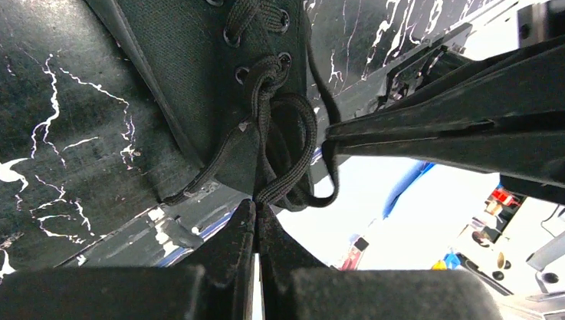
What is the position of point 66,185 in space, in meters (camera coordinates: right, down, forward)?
(-0.112, 0.013, 0.163)

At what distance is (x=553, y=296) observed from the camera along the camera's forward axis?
0.713 metres

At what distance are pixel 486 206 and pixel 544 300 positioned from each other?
8.540 ft

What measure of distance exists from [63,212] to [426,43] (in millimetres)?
415

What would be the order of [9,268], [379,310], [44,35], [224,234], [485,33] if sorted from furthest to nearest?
[485,33] → [9,268] → [44,35] → [224,234] → [379,310]

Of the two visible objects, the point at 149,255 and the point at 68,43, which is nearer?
the point at 68,43

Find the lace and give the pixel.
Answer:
(287, 141)

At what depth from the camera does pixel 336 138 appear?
14.1 cm

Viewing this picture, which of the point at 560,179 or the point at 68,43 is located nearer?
the point at 560,179

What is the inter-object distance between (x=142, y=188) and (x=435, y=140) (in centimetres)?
16.7

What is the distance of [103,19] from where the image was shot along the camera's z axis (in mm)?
124

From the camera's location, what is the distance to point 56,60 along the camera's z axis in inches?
5.08

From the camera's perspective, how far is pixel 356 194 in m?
0.564

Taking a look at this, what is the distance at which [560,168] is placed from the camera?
0.320ft

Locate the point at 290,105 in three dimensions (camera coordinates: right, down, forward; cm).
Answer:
(0.3, -2.3, 13.9)

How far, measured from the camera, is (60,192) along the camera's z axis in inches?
6.40

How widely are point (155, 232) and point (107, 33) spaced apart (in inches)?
5.85

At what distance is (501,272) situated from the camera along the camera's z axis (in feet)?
8.678
